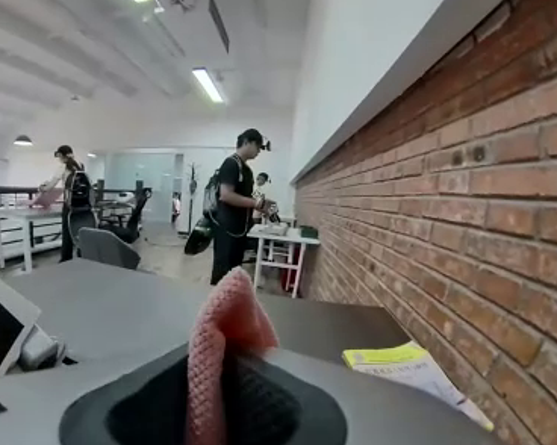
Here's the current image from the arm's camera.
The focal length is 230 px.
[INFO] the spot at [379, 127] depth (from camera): 0.96m.
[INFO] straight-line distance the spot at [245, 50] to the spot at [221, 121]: 2.14m.
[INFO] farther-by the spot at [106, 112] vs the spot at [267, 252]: 2.03m.
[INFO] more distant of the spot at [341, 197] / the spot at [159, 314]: The spot at [341, 197].
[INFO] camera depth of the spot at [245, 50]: 2.88m.
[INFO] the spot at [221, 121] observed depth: 4.82m.
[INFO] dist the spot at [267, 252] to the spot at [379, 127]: 1.47m.
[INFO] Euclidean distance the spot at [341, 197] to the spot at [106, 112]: 5.79m.
